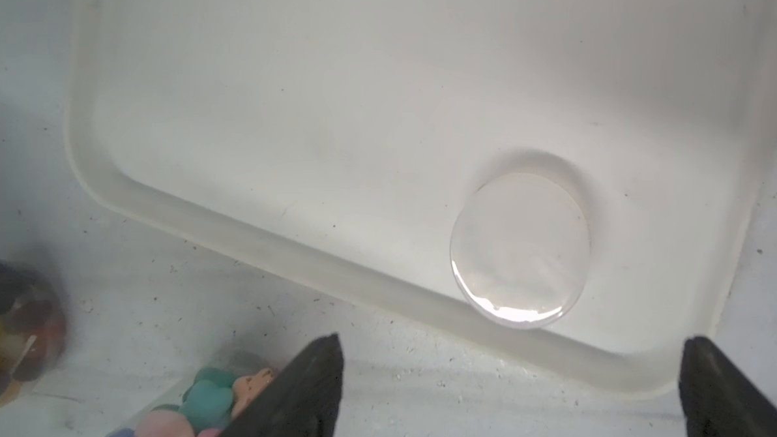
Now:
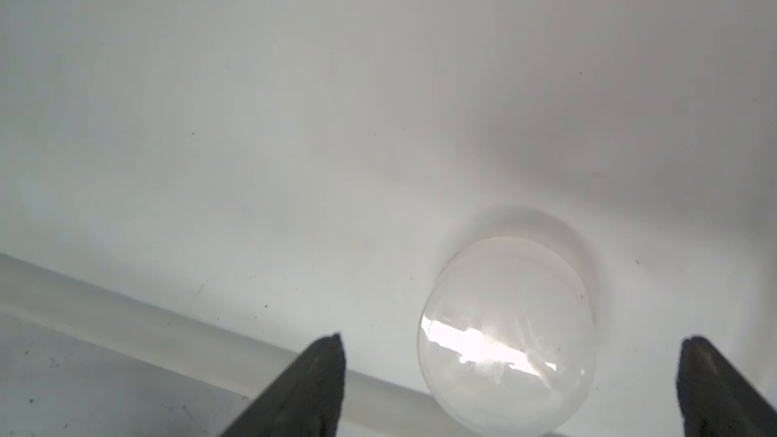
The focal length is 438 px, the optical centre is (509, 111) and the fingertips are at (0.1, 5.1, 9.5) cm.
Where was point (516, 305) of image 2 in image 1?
[524, 235]
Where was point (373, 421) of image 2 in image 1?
[415, 314]
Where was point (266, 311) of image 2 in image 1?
[334, 230]
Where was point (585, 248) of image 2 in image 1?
[583, 183]
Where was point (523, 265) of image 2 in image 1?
[532, 196]
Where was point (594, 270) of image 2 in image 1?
[590, 200]
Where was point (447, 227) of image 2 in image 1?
[475, 160]
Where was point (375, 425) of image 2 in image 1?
[416, 323]
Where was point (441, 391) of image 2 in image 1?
[472, 296]
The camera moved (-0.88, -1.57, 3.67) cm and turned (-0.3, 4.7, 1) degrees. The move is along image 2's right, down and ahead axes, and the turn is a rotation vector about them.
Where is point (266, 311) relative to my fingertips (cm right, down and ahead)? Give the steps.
Same point in image 1: (334, 230)
Lens distortion: small
With the camera's turn undone = (334, 230) rotated by (0.3, -4.7, -1) degrees = (293, 235)
Parallax in y = 235 - 311 = -76 px
Pixels from centre = 235 - 111 = 124 px
Depth = (focal length × move down - pixels from centre × move ahead) / parallax = (438 × (-1.57) - 124 × 3.67) / (-76) = (-687.66 - 455.08) / (-76) = -1142.74 / (-76) = 15.0 cm
Right of the camera ≈ -8.3 cm
Down from the camera ≈ 6.4 cm
From the fingertips = (right, down, depth) - fingertips = (-8.3, 6.4, 15.0) - (0.1, 5.1, 9.5) = (-8.4, 1.3, 5.5) cm
Would the fingertips close on that exact spot? no
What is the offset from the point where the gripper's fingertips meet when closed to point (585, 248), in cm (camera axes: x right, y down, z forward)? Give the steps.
Same point in image 1: (583, 183)
Lens distortion: small
With the camera's turn undone = (583, 183) rotated by (0.3, -4.7, -1) degrees = (548, 179)
Parallax in y = 179 - 248 = -69 px
Pixels from centre = 179 - 111 = 68 px
Depth = (focal length × move down - pixels from centre × move ahead) / parallax = (438 × (-1.57) - 68 × 3.67) / (-69) = (-687.66 - 249.56) / (-69) = -937.22 / (-69) = 13.6 cm
Right of the camera ≈ 2.3 cm
Down from the camera ≈ 4.0 cm
From the fingertips = (right, down, depth) - fingertips = (2.3, 4.0, 13.6) - (0.1, 5.1, 9.5) = (2.2, -1.1, 4.1) cm
Would the fingertips close on that exact spot? no
